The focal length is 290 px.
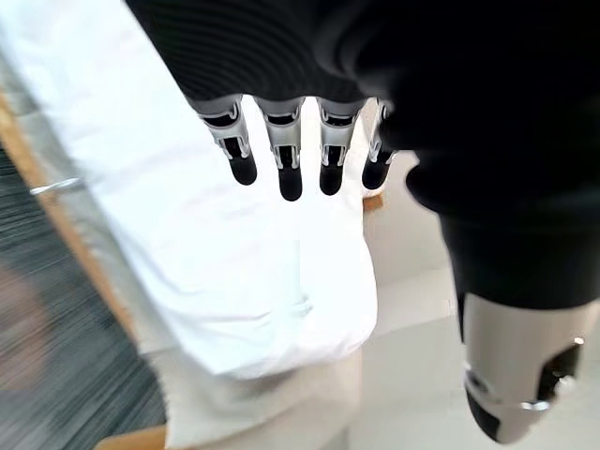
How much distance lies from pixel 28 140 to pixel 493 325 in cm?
44.7

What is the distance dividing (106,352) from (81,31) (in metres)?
0.61

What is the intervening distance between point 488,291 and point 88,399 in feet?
2.44

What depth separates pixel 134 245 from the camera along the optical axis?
29.7 cm

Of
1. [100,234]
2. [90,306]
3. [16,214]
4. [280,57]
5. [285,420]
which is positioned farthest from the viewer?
[90,306]

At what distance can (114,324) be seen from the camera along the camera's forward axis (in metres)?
0.66

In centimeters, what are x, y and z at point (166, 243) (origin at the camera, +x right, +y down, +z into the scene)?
(-14.3, 0.1, 29.9)

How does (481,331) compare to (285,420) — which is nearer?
(481,331)

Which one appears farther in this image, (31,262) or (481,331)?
(31,262)

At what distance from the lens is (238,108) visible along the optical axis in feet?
0.41

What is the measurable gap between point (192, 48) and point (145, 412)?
815mm

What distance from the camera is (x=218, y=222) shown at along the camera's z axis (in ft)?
1.02

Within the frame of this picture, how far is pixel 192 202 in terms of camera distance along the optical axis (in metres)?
0.30

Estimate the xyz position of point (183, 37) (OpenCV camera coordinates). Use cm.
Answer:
(-3.0, -4.9, 7.1)

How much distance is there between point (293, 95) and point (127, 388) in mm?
775

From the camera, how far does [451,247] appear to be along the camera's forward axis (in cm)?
6.8

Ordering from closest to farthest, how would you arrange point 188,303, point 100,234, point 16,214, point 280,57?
point 280,57 < point 188,303 < point 100,234 < point 16,214

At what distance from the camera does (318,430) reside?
47.1cm

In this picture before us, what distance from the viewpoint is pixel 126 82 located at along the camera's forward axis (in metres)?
0.27

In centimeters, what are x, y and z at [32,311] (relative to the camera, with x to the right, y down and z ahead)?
(-48.6, 12.4, 51.9)

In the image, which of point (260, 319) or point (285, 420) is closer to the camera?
point (260, 319)

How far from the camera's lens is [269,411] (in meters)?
0.43

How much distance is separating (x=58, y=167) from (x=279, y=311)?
294 mm
